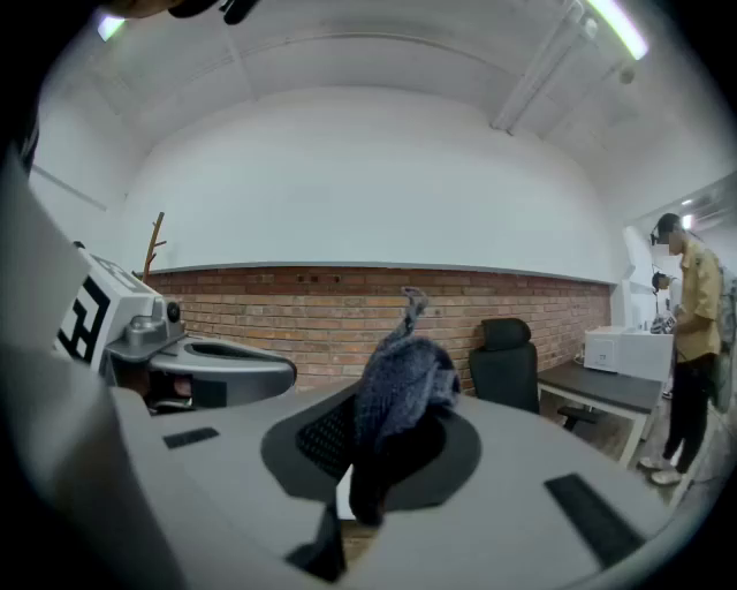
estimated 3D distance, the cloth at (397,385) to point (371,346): 32.3 in.
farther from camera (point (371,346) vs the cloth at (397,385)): Point (371,346).
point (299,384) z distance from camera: 31.8 in.
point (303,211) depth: 30.6 in.
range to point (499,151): 37.1 in.
